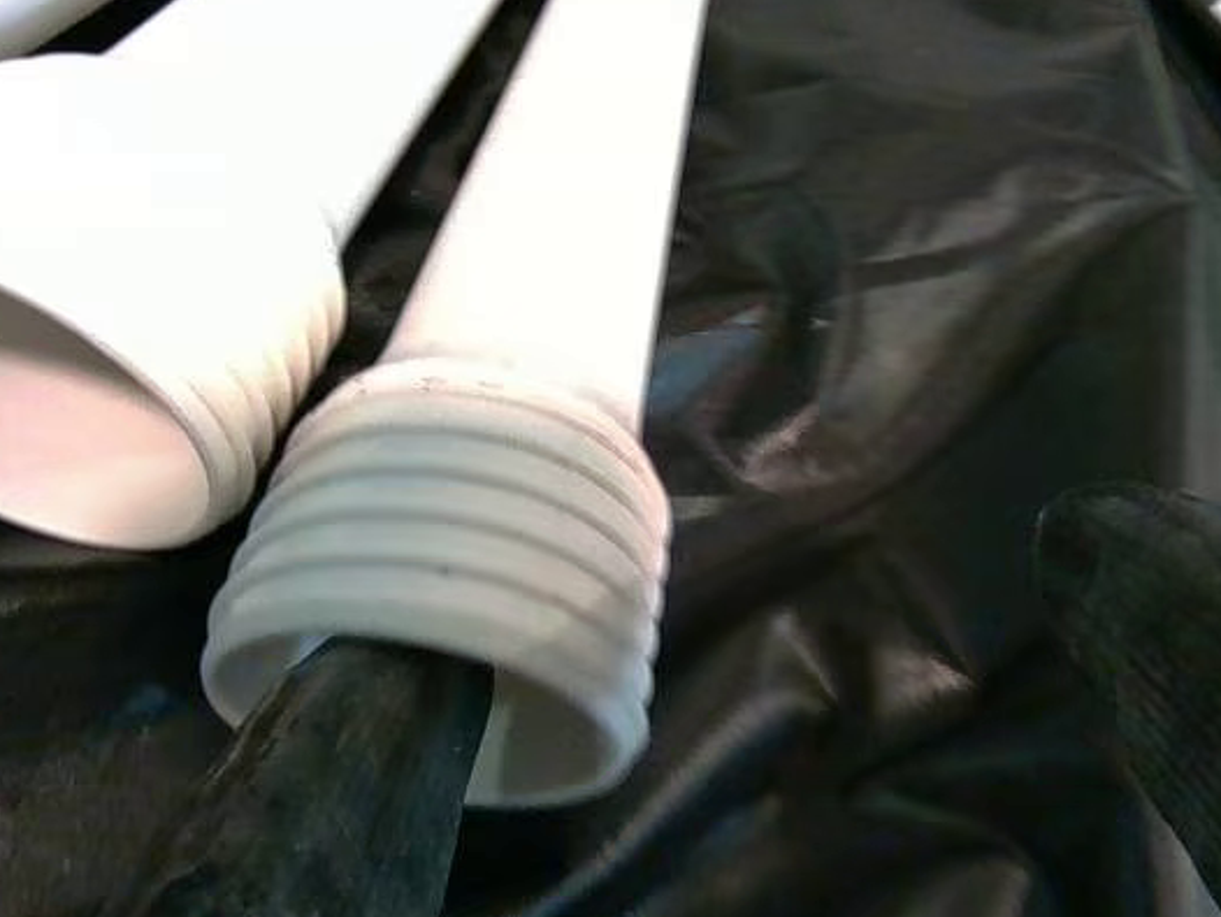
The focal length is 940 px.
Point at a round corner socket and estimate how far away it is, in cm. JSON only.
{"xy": [147, 279], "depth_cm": 8.1}
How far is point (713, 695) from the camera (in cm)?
11.6
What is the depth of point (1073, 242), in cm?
18.9
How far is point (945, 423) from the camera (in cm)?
15.3
